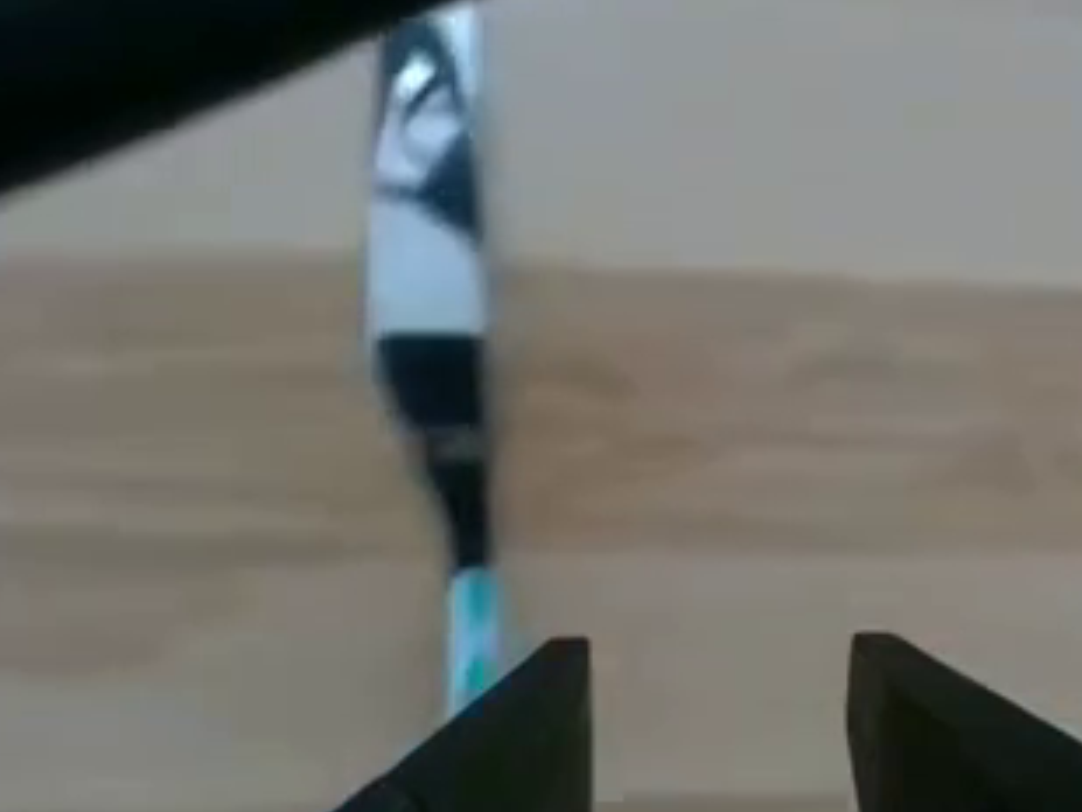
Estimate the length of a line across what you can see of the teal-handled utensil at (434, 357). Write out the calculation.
True span ≈ 1.8 cm
Edge pixels: (374, 360), (486, 355)
Span in pixels = sqrt((486 - 374)^2 + (360 - 355)^2) = 112 px
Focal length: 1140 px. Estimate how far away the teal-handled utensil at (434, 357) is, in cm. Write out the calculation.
Distance = focal length * true span / span in pixels = 1140 * 1.8 / 112 = 18.3 cm
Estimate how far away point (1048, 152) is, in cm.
20.1
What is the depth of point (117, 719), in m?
0.199
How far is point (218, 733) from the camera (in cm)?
20.3
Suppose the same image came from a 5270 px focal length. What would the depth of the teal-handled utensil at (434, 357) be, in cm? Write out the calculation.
Distance = focal length * true span / span in pixels = 5270 * 1.8 / 112 = 84.7 cm
